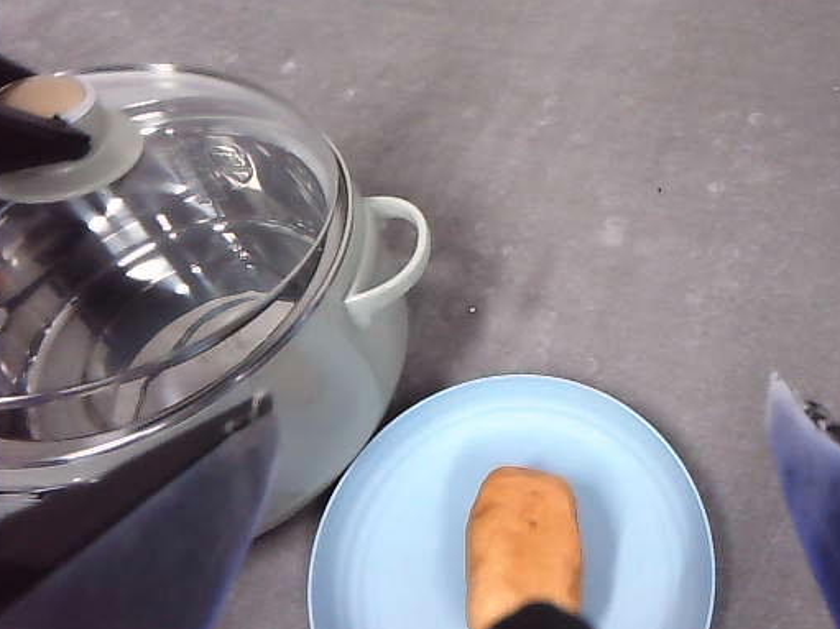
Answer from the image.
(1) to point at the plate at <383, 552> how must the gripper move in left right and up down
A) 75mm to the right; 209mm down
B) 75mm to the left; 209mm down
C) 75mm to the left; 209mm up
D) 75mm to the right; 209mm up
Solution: B
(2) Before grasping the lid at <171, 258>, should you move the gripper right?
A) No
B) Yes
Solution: A
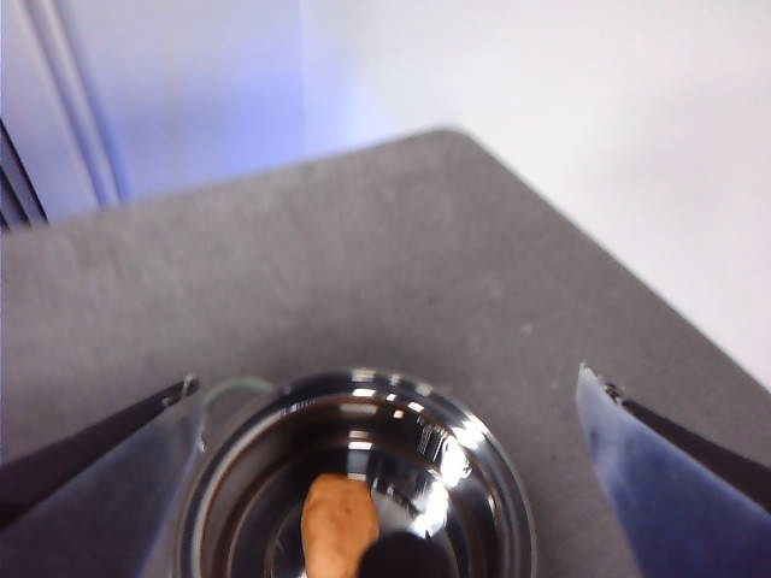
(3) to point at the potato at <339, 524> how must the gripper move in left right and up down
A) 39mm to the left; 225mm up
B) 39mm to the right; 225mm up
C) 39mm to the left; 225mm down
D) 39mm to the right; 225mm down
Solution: C
